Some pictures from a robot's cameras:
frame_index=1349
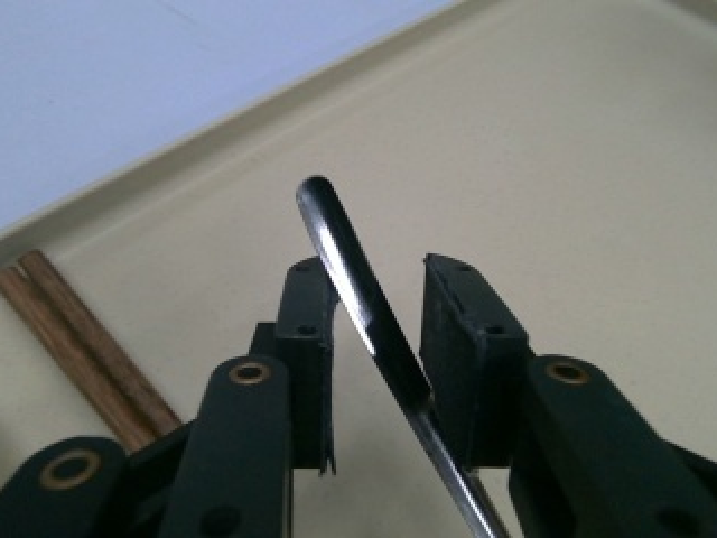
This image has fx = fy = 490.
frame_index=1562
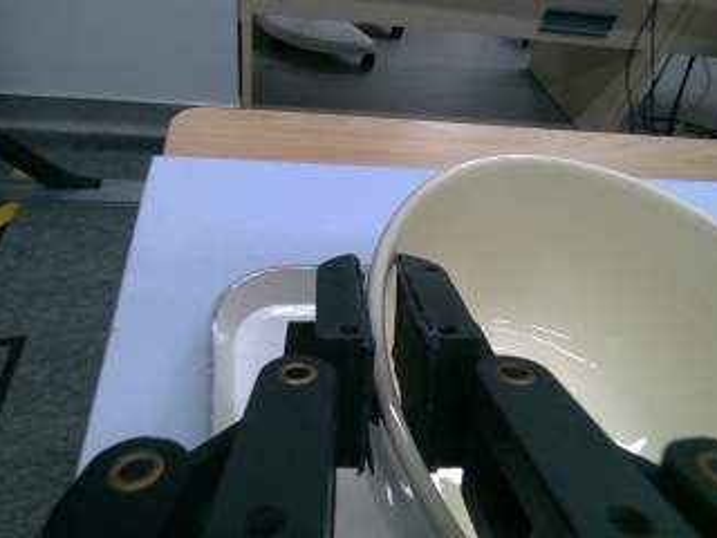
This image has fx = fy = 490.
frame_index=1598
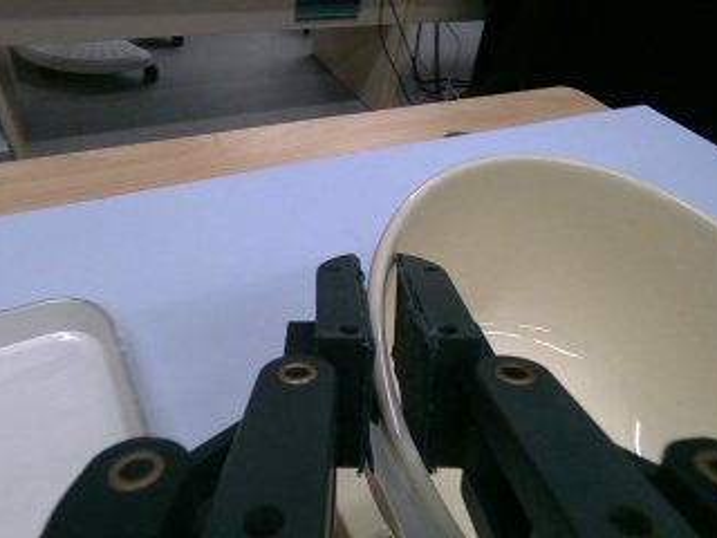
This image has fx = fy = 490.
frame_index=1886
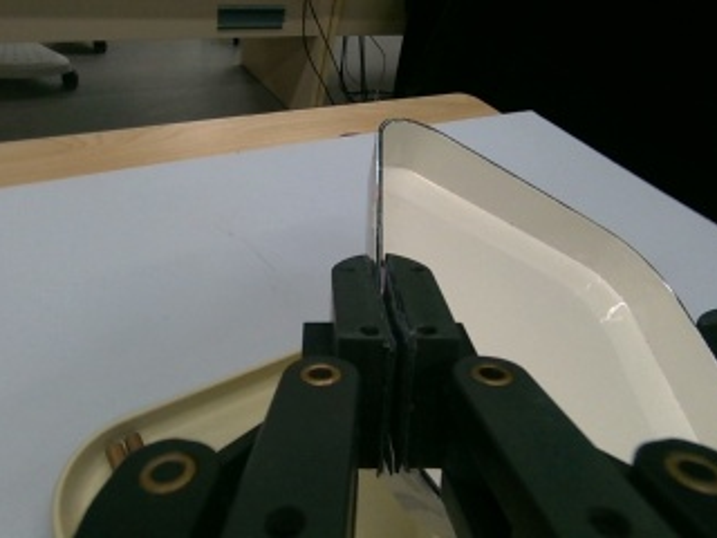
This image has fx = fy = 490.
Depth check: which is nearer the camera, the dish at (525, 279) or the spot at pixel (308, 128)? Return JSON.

{"estimate": "dish at (525, 279)"}

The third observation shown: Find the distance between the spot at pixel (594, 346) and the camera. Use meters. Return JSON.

{"estimate_m": 0.163}

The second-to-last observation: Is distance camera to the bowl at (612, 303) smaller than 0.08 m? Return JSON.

{"estimate": false}

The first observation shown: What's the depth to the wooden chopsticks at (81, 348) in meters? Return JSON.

{"estimate_m": 0.122}

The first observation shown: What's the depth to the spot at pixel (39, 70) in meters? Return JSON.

{"estimate_m": 0.185}

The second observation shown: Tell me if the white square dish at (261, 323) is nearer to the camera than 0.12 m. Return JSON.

{"estimate": false}

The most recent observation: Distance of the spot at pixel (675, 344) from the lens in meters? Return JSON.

{"estimate_m": 0.227}

